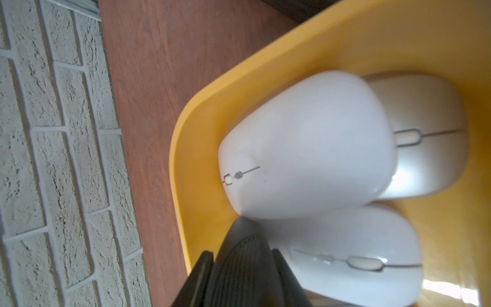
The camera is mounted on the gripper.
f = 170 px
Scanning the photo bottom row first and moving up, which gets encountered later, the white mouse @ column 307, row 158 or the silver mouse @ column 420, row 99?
The silver mouse.
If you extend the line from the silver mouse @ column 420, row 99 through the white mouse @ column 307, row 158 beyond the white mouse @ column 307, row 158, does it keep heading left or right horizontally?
Left.
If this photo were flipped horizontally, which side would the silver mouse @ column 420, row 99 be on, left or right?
Left.
